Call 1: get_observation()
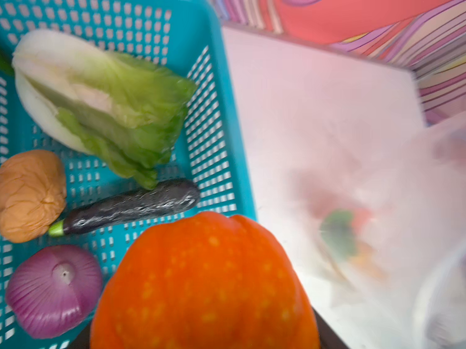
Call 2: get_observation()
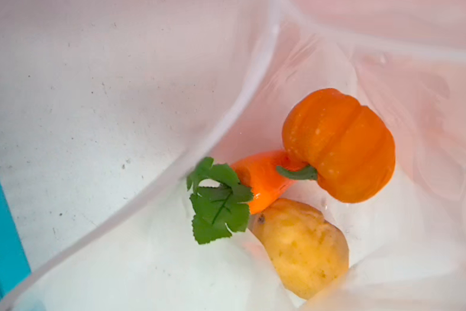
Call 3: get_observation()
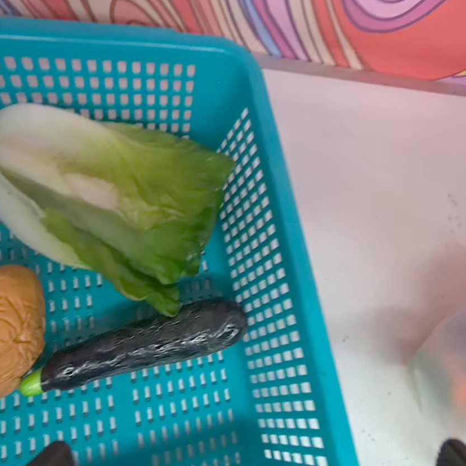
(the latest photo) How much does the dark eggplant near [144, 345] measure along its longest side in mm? 163 millimetres
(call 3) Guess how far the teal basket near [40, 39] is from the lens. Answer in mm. 256 millimetres
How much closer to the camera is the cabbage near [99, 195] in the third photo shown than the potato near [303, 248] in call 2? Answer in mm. 47 millimetres
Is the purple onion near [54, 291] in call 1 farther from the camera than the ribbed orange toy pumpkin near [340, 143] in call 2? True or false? False
